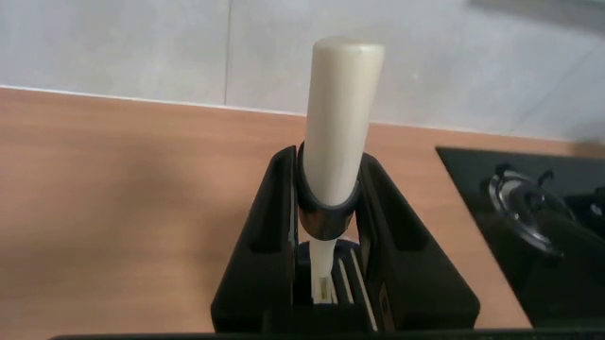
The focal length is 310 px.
The distance between the lens and point 500,313 is 0.516 metres.
Point 576,95 lies at roughly 0.827 metres from the camera.
Measured from the camera, the closer of point 126,295 and point 595,246 is point 126,295.
Relative to the camera, point 499,154 sits at a depth of 0.825 metres.
The vector from point 499,154 to point 576,95 has a length of 0.270 metres.
Of point 112,79 and point 170,194, the camera is farther from point 112,79.
